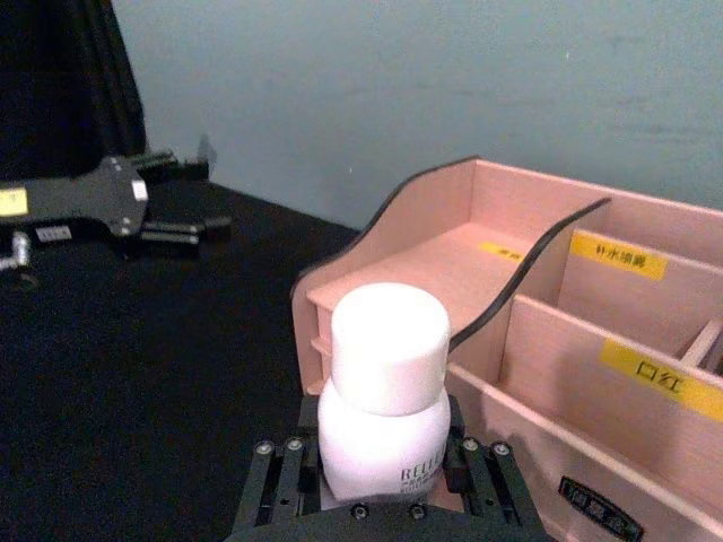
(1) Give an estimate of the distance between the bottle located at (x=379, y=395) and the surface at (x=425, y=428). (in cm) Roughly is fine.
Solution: It comes to 2 centimeters.
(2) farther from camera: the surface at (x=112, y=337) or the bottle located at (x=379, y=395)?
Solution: It would be the surface at (x=112, y=337).
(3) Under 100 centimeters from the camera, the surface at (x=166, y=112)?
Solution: Yes
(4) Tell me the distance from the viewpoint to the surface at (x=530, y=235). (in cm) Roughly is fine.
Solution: Maybe 34 centimeters.
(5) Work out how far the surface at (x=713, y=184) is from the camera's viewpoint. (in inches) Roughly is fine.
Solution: 13 inches from the camera.
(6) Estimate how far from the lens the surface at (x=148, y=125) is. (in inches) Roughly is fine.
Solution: About 34 inches.
